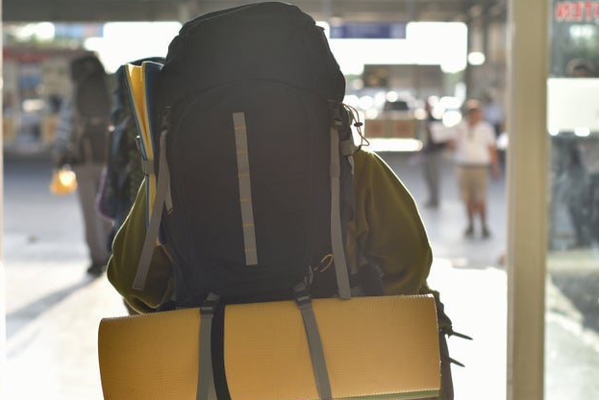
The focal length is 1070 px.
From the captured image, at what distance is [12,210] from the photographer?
15.5 m

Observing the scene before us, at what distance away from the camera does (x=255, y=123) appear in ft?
7.16

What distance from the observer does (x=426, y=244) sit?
2348mm

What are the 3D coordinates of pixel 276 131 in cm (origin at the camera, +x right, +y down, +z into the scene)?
(-5, -14, 219)

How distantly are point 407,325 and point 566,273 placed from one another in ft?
8.82

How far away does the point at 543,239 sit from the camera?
463cm

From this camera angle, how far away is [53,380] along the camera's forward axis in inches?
244

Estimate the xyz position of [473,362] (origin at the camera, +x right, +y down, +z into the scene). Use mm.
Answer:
(1072, 1006, 6663)

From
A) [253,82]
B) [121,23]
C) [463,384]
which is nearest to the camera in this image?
[253,82]

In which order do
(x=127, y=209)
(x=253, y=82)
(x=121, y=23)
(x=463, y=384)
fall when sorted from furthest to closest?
(x=121, y=23) → (x=463, y=384) → (x=127, y=209) → (x=253, y=82)

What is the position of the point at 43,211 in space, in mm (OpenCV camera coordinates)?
(-3726, 162, 15413)

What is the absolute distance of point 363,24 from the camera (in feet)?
87.4

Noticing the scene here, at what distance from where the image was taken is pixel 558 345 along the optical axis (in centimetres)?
480

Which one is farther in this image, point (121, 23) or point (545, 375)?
point (121, 23)

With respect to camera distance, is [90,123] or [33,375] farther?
[90,123]

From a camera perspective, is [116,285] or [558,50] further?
[558,50]

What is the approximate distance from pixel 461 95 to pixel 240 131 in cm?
3113

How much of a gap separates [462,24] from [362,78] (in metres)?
3.30

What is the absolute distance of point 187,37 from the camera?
2.23 metres

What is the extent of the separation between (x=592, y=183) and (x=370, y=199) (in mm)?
2696

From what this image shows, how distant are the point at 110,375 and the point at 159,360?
0.38ft

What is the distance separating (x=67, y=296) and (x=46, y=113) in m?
21.3

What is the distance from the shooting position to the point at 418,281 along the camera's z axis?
2.34 m
